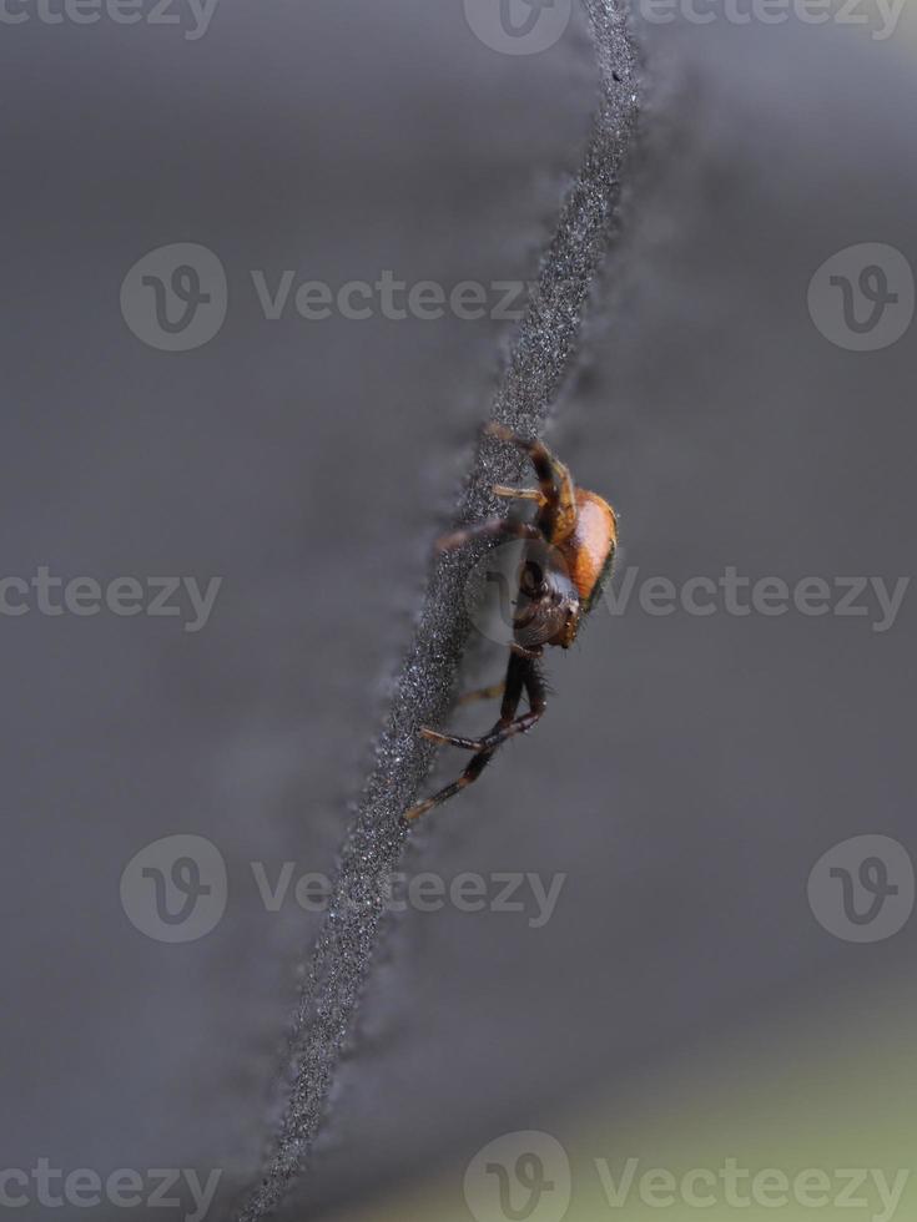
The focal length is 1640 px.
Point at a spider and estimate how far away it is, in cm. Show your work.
Pixel: (543, 596)
Opposite edges: (419, 817), (569, 473)
Size in pixels = sqrt((569 - 419)^2 + (817 - 473)^2) = 375 px
True size: about 1.1 cm
Distance from the camera = focal length * true size / size in pixels = 1640 * 1.1 / 375 = 4.8 cm
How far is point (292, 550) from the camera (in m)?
0.043
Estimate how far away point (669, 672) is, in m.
0.045
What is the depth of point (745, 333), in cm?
4.5
